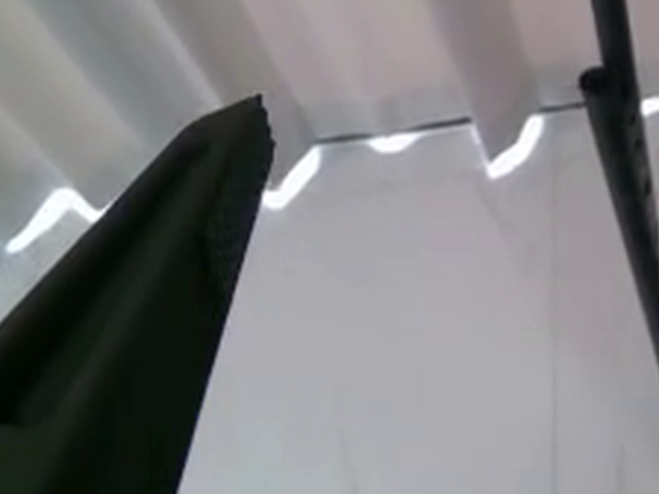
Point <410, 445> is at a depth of 1.3 meters.
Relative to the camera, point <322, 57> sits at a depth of 1.6 meters.
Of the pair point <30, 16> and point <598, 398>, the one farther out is point <30, 16>.
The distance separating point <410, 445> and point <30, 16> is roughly 0.8 meters.
